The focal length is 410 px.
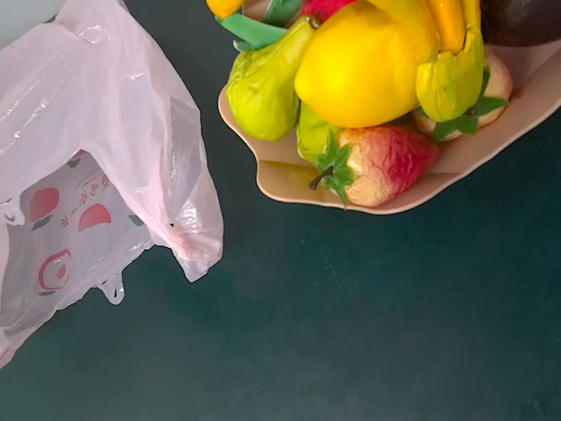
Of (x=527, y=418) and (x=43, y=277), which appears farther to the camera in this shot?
(x=43, y=277)

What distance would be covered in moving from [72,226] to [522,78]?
38.9 cm

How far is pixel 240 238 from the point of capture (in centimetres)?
39.6

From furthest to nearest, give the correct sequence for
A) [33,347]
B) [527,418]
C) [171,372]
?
[33,347] > [171,372] > [527,418]

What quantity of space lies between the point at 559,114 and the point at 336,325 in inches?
7.66

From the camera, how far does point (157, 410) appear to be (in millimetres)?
379

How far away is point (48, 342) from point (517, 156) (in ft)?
1.69

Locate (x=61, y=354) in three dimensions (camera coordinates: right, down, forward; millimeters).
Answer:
(-276, 168, 455)

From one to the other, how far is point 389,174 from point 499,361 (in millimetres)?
137

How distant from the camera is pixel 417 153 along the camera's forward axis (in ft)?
0.90

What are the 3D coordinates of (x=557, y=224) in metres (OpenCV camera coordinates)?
(0.168, 0.012, 0.305)

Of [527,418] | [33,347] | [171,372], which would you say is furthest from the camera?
[33,347]

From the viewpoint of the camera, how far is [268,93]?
30.8cm

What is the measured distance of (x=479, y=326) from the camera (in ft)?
0.99

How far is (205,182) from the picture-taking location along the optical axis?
0.947 feet

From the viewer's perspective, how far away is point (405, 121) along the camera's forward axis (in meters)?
0.29

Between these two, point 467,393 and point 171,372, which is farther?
point 171,372

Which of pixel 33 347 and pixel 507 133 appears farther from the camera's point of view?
pixel 33 347

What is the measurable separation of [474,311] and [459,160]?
9.5 cm

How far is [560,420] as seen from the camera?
27.1 centimetres

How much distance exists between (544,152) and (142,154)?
268mm

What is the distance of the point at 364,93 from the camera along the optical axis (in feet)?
0.84

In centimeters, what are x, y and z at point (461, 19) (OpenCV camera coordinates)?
(8.9, -9.0, 25.3)
